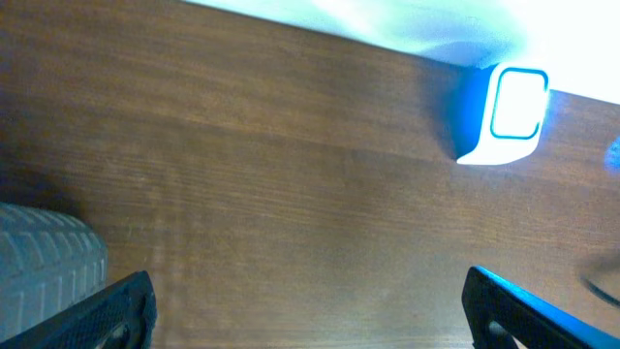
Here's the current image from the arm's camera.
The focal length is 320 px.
Prompt: How far ahead along the tool axis is the grey ribbed bin at 52,250 from the TCP?
(A) 112 mm (B) 193 mm (C) 65 mm (D) 38 mm
Response: (A)

Prompt: Looking at the gripper, is the grey ribbed bin at 52,250 off to its left or its right?
(A) left (B) right
Response: (A)

